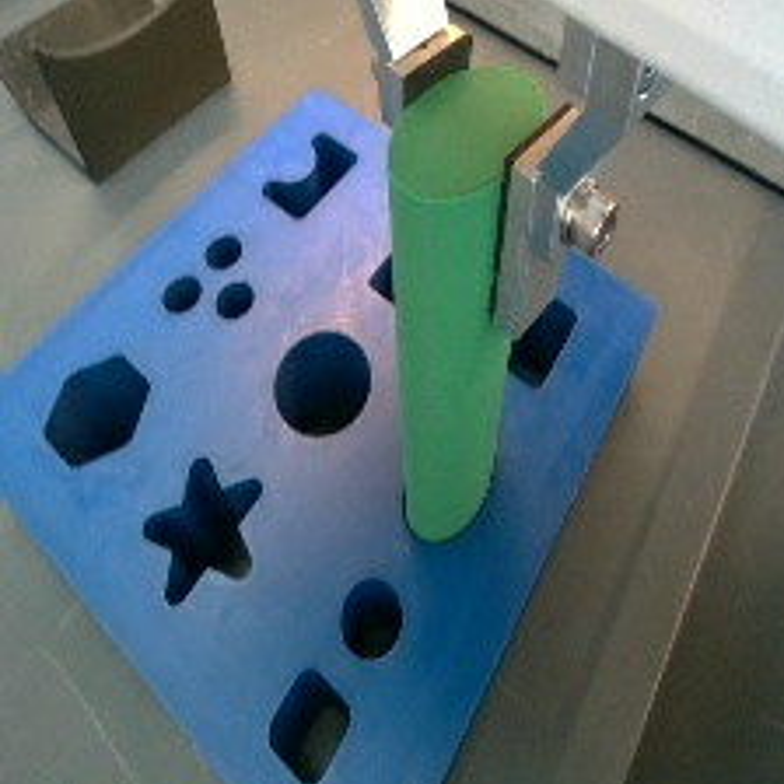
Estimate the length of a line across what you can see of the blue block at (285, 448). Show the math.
Physical span ≈ 22.7 cm
Opposite edges: (76, 315), (524, 601)
Span in pixels = √((524 - 76)² + (601 - 315)²) = 532 px
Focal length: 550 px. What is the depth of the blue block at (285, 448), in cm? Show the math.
Distance = focal length × physical span / span in pixels = 550 × 22.7 / 532 = 23.5 cm
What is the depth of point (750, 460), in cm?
28.5
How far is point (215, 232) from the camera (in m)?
0.285
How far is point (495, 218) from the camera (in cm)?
12.2
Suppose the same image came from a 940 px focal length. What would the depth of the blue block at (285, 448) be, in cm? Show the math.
Distance = focal length × physical span / span in pixels = 940 × 22.7 / 532 = 40.1 cm
